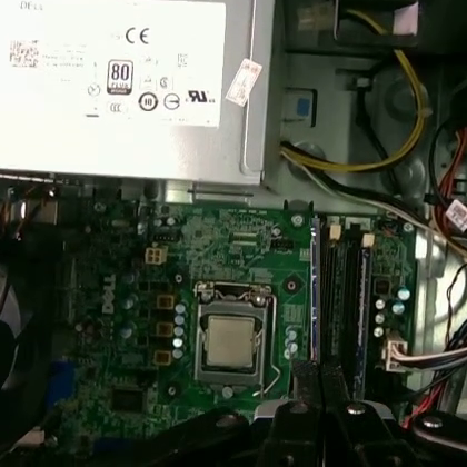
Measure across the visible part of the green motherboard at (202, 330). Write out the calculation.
Physical size ≈ 16.1 cm
Opposite edges: (65, 326), (308, 334)
Apparent size = √((308 − 65)² + (334 − 326)²) = 243 px
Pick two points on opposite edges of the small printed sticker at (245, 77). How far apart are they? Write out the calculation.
Physical size ≈ 1.5 cm
Opposite edges: (235, 102), (253, 61)
Apparent size = √((253 − 235)² + (102 − 61)²) = 45 px
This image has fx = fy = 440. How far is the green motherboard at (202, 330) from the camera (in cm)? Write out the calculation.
Depth = focal length × physical size / apparent size = 440 × 16.1 / 243 = 29.2 cm
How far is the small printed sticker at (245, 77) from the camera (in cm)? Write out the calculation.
Depth = focal length × physical size / apparent size = 440 × 1.5 / 45 = 14.7 cm
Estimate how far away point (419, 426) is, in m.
0.102
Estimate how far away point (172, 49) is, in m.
0.151
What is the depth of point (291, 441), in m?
0.089
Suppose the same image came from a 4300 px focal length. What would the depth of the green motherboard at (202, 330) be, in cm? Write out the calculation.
Depth = focal length × physical size / apparent size = 4300 × 16.1 / 243 = 284.9 cm
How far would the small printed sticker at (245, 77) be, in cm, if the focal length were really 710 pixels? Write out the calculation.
Depth = focal length × physical size / apparent size = 710 × 1.5 / 45 = 23.7 cm
